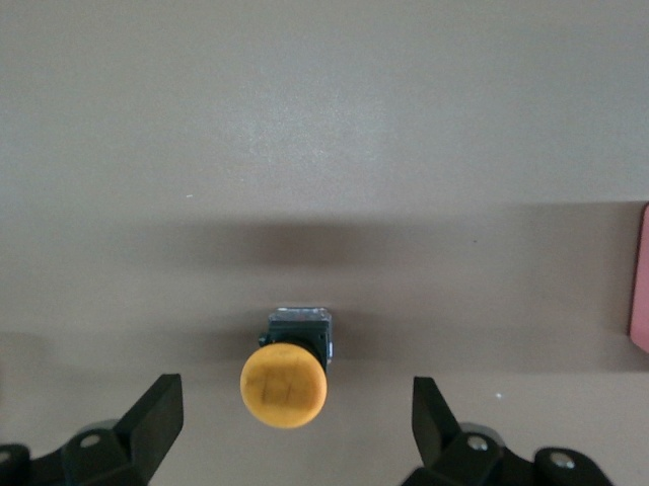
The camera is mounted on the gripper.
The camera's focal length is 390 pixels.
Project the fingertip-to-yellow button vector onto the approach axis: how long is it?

0.8 cm

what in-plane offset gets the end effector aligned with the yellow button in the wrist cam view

0.9 cm to the left; 0.0 cm up

